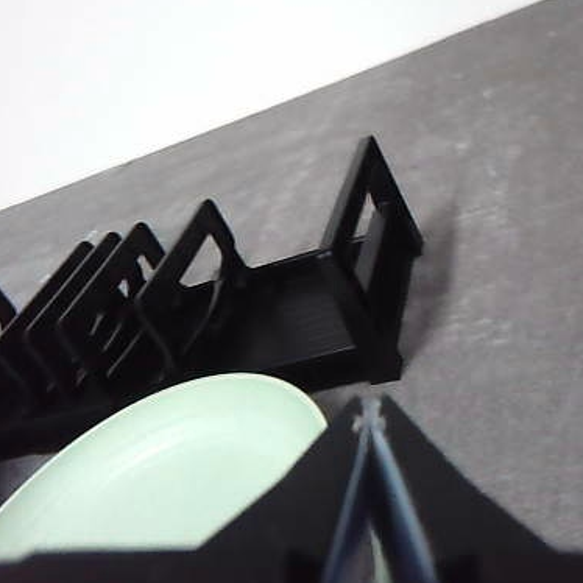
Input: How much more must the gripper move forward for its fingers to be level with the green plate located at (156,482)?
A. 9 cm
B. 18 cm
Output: B
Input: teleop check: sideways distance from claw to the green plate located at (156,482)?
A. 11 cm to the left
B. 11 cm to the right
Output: A
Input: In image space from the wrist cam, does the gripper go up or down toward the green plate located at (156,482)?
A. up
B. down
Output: B
